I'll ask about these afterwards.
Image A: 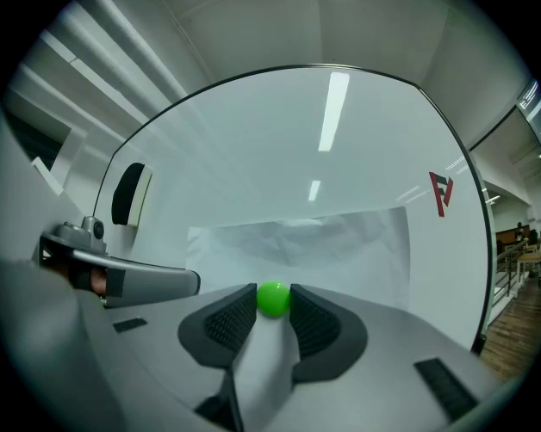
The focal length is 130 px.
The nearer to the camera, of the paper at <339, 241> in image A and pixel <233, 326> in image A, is pixel <233, 326> in image A.
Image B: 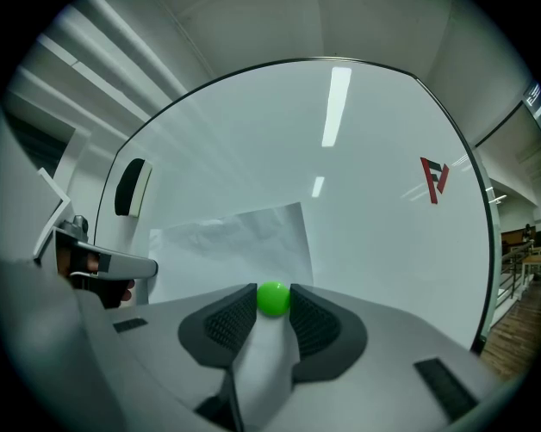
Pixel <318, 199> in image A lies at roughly 0.12 m from the camera.
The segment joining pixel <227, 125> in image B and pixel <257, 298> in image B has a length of 0.22 m.
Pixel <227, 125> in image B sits 0.17 m from the camera.
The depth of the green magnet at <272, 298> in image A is 0.10 m.
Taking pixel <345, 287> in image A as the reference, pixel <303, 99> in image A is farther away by 0.06 m.
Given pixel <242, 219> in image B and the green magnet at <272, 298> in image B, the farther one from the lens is pixel <242, 219> in image B.
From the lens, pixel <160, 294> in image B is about 0.13 m away.
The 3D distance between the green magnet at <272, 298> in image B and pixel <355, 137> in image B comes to 0.19 m.
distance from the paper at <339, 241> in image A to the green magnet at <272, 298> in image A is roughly 0.08 m
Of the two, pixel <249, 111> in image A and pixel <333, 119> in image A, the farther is pixel <249, 111> in image A.
